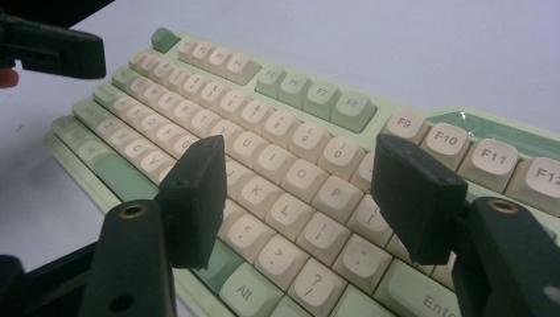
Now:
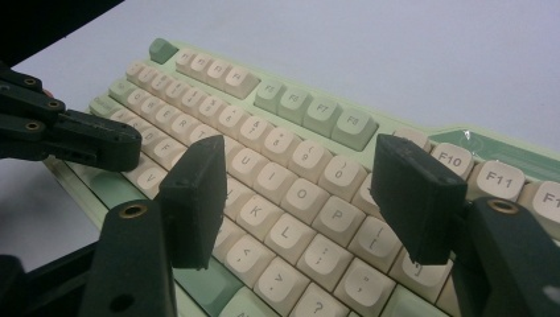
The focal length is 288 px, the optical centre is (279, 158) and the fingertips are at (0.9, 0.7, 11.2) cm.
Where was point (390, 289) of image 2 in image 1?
[387, 263]
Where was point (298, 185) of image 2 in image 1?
[298, 165]
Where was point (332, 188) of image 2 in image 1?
[331, 167]
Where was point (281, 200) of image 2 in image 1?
[281, 179]
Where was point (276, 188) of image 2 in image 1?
[276, 168]
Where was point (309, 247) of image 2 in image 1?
[309, 224]
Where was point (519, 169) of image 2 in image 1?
[514, 147]
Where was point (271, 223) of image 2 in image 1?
[271, 202]
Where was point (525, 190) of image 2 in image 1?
[518, 167]
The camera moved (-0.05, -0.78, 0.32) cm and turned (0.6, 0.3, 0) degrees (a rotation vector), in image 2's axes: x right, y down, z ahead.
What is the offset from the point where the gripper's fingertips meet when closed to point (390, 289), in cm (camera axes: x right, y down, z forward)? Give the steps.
In image 1: (387, 263)
Lens distortion: small
With the camera's turn undone = (387, 263) rotated by (-0.6, -0.3, 0) degrees = (386, 266)
Shift in y = 266 - 289 = -23 px
Pixels from centre = 266 - 158 = 108 px
Depth = (focal length * move down - pixels from centre * move ahead) / shift = (288 * (-0.78) - 108 * 0.32) / (-23) = (-224.64 - 34.56) / (-23) = -259.2 / (-23) = 11.3 cm
Right of the camera = (x - centre x) * depth / focal length = (390 - 279) * 11.3 / 288 = 4.4 cm
Down from the camera = (y - centre y) * depth / focal length = (289 - 158) * 11.3 / 288 = 5.1 cm
From the fingertips = (right, down, depth) - fingertips = (4.4, 5.1, 11.3) - (0.9, 0.7, 11.2) = (3.5, 4.4, 0.1) cm
Between the fingers? no
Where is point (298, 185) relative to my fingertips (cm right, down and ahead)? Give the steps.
In image 1: (298, 165)
Lens distortion: small
With the camera's turn undone = (298, 165) rotated by (-0.6, -0.3, 0) degrees = (296, 168)
Shift in y = 168 - 185 = -17 px
Pixels from centre = 168 - 158 = 10 px
Depth = (focal length * move down - pixels from centre * move ahead) / shift = (288 * (-0.78) - 10 * 0.32) / (-17) = (-224.64 - 3.2) / (-17) = -227.84 / (-17) = 13.4 cm
Right of the camera = (x - centre x) * depth / focal length = (298 - 279) * 13.4 / 288 = 0.9 cm
Down from the camera = (y - centre y) * depth / focal length = (185 - 158) * 13.4 / 288 = 1.3 cm
From the fingertips = (right, down, depth) - fingertips = (0.9, 1.3, 13.4) - (0.9, 0.7, 11.2) = (0.0, 0.6, 2.2) cm
Between the fingers? no
